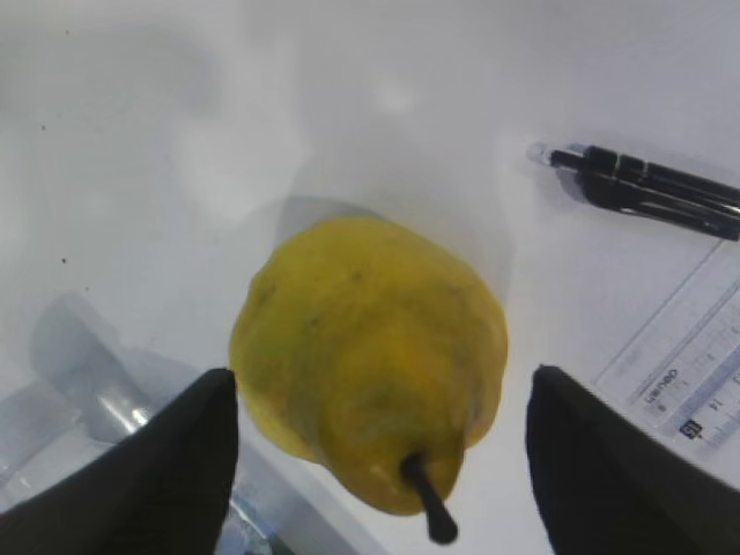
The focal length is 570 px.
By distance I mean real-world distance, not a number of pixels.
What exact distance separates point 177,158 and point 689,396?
0.176 m

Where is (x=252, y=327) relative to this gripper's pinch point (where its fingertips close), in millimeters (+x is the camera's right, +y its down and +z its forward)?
(-31, -15, 19)

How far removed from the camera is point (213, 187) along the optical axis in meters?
0.184

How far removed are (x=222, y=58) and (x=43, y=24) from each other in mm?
60

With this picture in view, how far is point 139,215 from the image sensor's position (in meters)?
0.190

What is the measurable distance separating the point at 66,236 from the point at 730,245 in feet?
0.687

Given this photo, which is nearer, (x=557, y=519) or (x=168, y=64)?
(x=557, y=519)

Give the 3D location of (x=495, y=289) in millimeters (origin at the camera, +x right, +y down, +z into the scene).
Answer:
(39, 10, 177)

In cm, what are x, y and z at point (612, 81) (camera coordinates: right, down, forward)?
(6.8, -5.0, 16.1)

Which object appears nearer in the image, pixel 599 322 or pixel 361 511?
pixel 599 322

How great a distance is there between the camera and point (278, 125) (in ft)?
0.582

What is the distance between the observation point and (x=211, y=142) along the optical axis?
182 mm

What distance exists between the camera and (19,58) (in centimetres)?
18.6

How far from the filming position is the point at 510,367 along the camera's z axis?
0.596 feet

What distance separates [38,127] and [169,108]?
4.7 centimetres

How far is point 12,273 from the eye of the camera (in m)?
0.202

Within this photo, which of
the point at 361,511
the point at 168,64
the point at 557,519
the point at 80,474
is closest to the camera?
the point at 80,474

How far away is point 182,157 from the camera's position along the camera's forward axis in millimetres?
184

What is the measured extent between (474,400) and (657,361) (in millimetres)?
80

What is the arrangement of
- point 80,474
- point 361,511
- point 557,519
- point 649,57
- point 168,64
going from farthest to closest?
point 361,511
point 168,64
point 649,57
point 557,519
point 80,474

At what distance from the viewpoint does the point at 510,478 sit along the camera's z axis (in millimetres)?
189

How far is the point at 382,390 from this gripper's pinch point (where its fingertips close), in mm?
11

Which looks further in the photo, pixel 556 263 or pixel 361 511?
pixel 361 511

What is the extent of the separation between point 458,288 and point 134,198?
4.40 inches

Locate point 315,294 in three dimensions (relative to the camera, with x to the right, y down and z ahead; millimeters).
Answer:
(-13, 8, 132)

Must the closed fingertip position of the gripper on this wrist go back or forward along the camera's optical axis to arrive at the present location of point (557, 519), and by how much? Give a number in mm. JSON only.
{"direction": "back", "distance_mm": 18}

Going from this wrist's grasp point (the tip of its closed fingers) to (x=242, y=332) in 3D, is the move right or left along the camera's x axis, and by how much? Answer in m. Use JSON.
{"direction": "left", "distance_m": 0.034}
